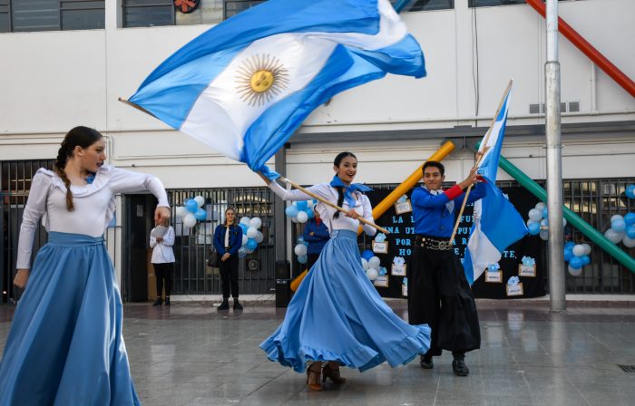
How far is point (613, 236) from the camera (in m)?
15.352
